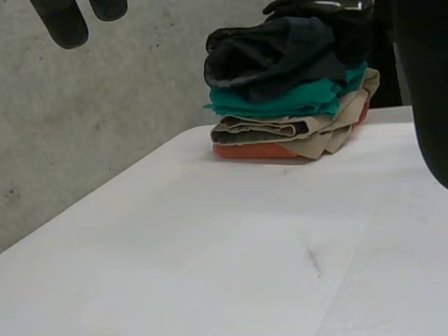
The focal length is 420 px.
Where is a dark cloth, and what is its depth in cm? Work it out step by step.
Location: (262, 61)
Edge pixels: (203, 72), (332, 48)
Span in the image = sqrt((332 - 203)^2 + (72 - 48)^2) = 131 px
Real span: about 19.1 cm
Distance from the camera = focal length * real span / span in the image = 420 * 19.1 / 131 = 61.2 cm
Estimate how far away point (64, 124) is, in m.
0.759
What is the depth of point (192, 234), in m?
0.520
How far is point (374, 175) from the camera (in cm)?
52.1
